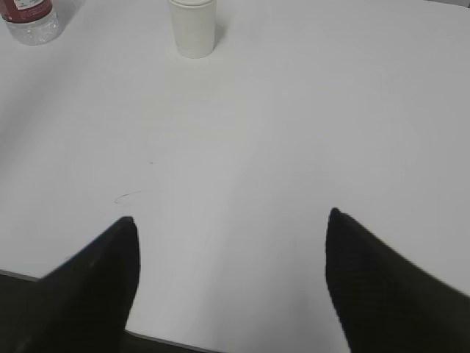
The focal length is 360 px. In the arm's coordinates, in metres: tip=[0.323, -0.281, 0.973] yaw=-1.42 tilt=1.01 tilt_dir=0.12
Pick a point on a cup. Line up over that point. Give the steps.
Cup: at (193, 16)
Spot straight below the gripper: (218, 335)
Error right in the image: about -0.034 m
Error up in the image: about 0.341 m
Image right, in the arm's axes = (cos(yaw), sin(yaw)) = (cos(-1.42), sin(-1.42)) = (0.150, -0.989)
Image up, in the arm's axes = (-sin(yaw), cos(yaw)) = (0.989, 0.150)
Move = error right * image right + error up * image up = -0.034 * (0.150, -0.989) + 0.341 * (0.989, 0.150) = (0.332, 0.085) m
New position = tip + move = (0.323, -0.281) + (0.332, 0.085) = (0.655, -0.196) m
Distance to move = sqrt(0.332^2 + 0.085^2) = 0.343 m
Lined up to begin with (within 0.02 m)? 0.343 >= 0.02, so no
